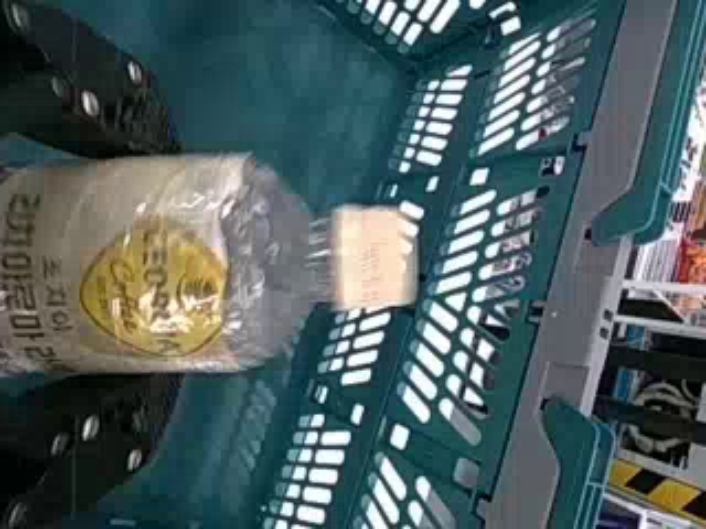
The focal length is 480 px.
Which one is less deep in the scene, the point at column 43, row 296 or the point at column 272, row 366? The point at column 43, row 296 is in front.
Which one is less deep in the scene, the cap at pixel column 376, row 256 or the point at column 431, row 274? The cap at pixel column 376, row 256 is in front.
Which one is less deep in the scene, the point at column 654, row 217 or the point at column 279, row 131? The point at column 654, row 217 is in front.
